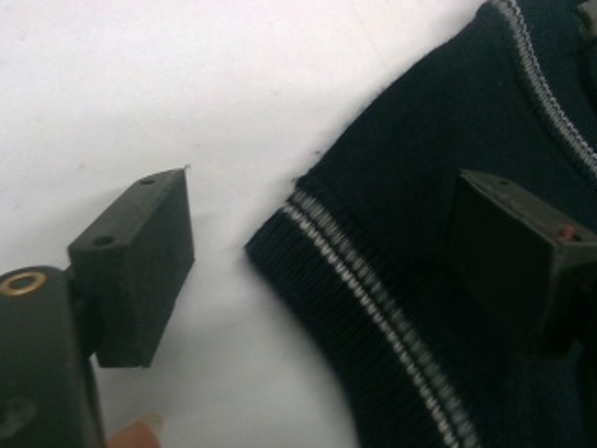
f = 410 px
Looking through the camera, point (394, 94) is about 13 centimetres away.
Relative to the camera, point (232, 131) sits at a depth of 12 centimetres.
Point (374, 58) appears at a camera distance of 14 centimetres.
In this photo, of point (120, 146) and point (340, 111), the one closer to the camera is point (120, 146).
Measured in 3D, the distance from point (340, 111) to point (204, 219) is 6 centimetres.
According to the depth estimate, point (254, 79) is 13 centimetres from the camera.
